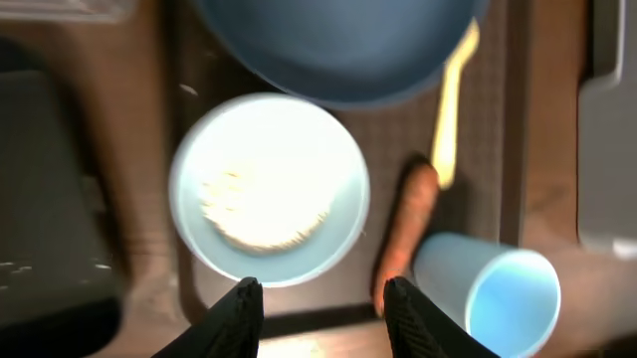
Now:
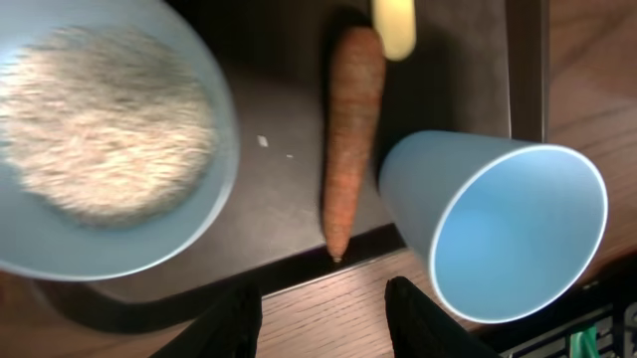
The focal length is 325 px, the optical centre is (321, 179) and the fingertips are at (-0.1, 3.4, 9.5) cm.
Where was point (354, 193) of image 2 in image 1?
[403, 265]
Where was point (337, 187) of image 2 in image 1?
[394, 258]
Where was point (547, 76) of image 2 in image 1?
[524, 212]
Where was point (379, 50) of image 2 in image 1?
[436, 181]
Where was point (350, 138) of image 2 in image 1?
[410, 228]
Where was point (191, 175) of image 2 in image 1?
[309, 232]
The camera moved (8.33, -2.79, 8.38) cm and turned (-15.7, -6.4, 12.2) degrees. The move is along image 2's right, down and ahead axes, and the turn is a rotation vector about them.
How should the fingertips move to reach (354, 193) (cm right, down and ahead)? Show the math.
In image 1: (403, 265)
Lens distortion: small
Corrected for the turn = (403, 265) rotated by (15.7, 6.4, -12.2) degrees = (447, 153)
Shift in x = 447 - 354 = 93 px
Pixels from centre = 447 - 321 = 126 px
Depth = (focal length * move right - pixels from centre * move ahead) / shift = (325 * 8.33 - 126 * 8.38) / 93 = (2707.25 - 1055.88) / 93 = 1651.37 / 93 = 17.8 cm
Right of the camera = (x - centre x) * depth / focal length = (354 - 321) * 17.8 / 325 = 1.8 cm
Down from the camera = (y - centre y) * depth / focal length = (193 - 179) * 17.8 / 325 = 0.8 cm
From the fingertips = (right, down, depth) - fingertips = (1.8, 0.8, 17.8) - (-0.1, 3.4, 9.5) = (1.9, -2.6, 8.3) cm
Would closing now pinch that exact spot? no
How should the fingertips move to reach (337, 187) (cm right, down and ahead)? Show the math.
In image 1: (394, 258)
Lens distortion: small
Corrected for the turn = (394, 258) rotated by (15.7, 6.4, -12.2) degrees = (437, 148)
Shift in x = 437 - 337 = 100 px
Pixels from centre = 437 - 321 = 116 px
Depth = (focal length * move right - pixels from centre * move ahead) / shift = (325 * 8.33 - 116 * 8.38) / 100 = (2707.25 - 972.08) / 100 = 1735.17 / 100 = 17.4 cm
Right of the camera = (x - centre x) * depth / focal length = (337 - 321) * 17.4 / 325 = 0.9 cm
Down from the camera = (y - centre y) * depth / focal length = (187 - 179) * 17.4 / 325 = 0.4 cm
From the fingertips = (right, down, depth) - fingertips = (0.9, 0.4, 17.4) - (-0.1, 3.4, 9.5) = (1.0, -3.0, 7.9) cm
Would closing now pinch that exact spot? no
